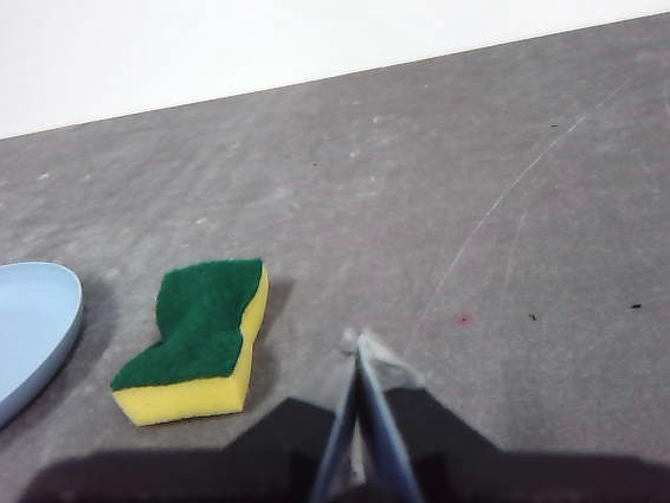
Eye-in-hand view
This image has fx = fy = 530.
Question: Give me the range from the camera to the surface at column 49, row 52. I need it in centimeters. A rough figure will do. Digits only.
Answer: 80

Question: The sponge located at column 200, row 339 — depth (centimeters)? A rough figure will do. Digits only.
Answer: 29

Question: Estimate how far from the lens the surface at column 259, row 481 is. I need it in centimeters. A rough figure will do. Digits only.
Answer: 5

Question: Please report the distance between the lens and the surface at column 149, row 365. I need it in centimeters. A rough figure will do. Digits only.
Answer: 28

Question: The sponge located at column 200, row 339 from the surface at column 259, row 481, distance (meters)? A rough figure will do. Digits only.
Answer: 0.24

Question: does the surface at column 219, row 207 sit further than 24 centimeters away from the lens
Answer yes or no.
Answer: yes

